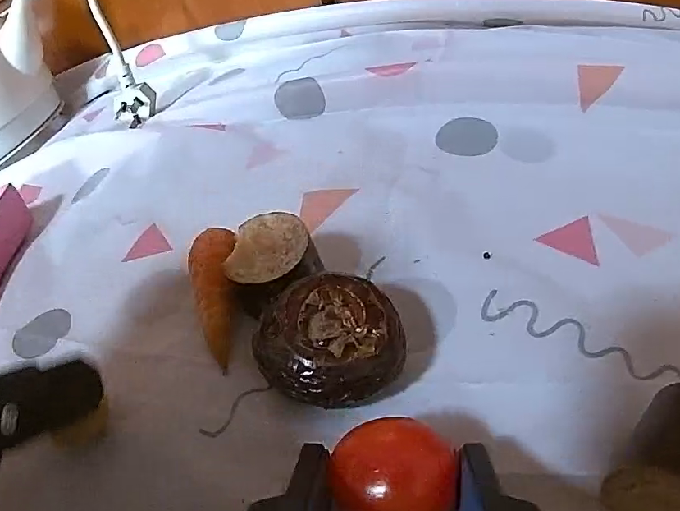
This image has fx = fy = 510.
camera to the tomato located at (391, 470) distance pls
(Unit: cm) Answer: 10.6 cm
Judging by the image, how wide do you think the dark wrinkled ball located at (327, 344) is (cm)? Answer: 4.0 cm
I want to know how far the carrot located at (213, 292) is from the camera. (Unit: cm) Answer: 16.8 cm
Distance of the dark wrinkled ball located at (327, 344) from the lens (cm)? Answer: 13.5 cm
